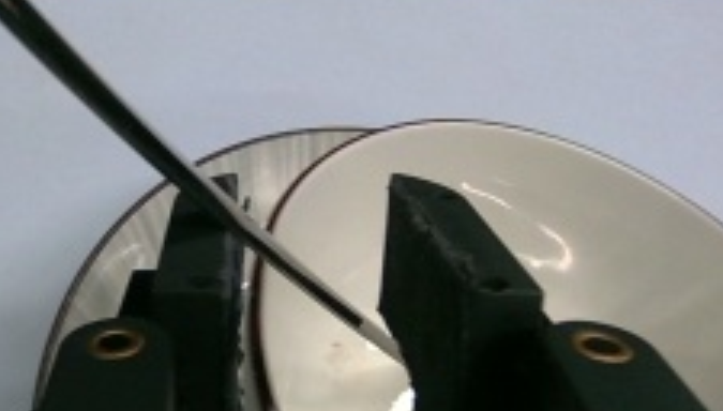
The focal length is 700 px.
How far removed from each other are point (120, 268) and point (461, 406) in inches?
4.21

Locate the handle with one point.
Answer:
(56, 46)

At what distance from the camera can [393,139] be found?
0.496 ft

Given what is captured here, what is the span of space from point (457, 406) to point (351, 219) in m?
0.07

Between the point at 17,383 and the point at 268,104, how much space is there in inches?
5.58

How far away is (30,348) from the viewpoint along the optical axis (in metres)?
0.17

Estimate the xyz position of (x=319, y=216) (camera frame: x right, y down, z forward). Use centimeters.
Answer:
(-0.9, 0.2, 13.7)

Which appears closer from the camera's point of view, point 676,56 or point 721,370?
point 721,370

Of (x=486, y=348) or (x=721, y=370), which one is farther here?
(x=721, y=370)

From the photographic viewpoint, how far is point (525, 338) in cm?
7.7

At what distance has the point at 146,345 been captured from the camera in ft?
0.22

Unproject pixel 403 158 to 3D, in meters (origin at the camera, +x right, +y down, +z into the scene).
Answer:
(0.008, -0.010, 0.154)

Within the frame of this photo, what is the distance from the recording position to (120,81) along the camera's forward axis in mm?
251

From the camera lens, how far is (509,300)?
0.08 m

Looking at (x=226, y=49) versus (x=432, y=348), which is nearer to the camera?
(x=432, y=348)

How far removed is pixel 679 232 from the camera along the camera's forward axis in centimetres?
16.5

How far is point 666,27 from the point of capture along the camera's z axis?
40.9 cm

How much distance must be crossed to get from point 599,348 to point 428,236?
23mm
